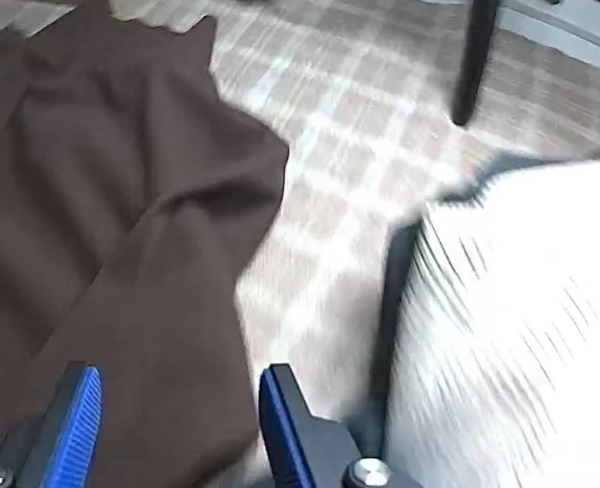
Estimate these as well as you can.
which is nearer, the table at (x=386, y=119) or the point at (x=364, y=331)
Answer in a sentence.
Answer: The point at (x=364, y=331) is closest.
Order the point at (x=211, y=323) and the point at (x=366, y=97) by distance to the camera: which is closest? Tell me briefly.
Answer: Closer: the point at (x=211, y=323)
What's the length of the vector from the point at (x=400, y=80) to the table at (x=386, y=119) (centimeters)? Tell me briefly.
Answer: About 3.1 cm.
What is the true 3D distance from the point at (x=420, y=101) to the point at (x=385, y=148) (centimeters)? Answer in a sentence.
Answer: They're about 3.9 cm apart.
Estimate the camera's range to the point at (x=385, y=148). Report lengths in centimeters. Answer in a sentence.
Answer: It's roughly 25.8 cm from the lens.
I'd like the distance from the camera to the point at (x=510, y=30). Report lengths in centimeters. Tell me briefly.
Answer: Roughly 29.1 cm from the viewpoint.
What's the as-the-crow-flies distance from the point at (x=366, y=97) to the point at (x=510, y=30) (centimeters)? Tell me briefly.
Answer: Roughly 11.8 cm.
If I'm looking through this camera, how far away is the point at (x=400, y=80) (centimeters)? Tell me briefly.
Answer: Around 27.7 cm.
